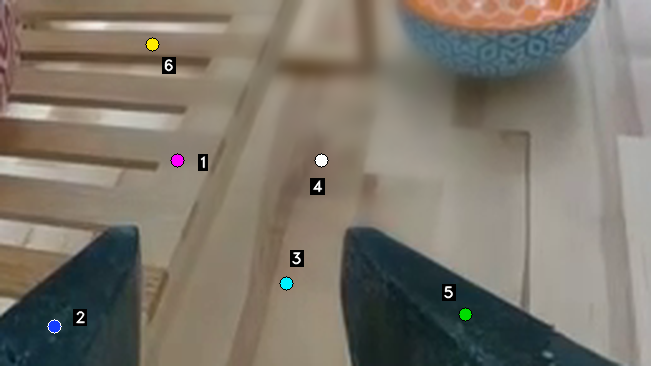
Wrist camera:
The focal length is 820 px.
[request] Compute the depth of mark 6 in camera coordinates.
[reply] 29.6 cm.
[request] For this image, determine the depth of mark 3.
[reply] 43.1 cm.
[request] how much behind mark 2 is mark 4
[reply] 42.2 cm.
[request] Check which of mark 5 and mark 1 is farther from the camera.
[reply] Mark 1.
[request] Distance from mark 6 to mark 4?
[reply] 21.2 cm.
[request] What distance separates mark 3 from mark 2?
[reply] 36.0 cm.
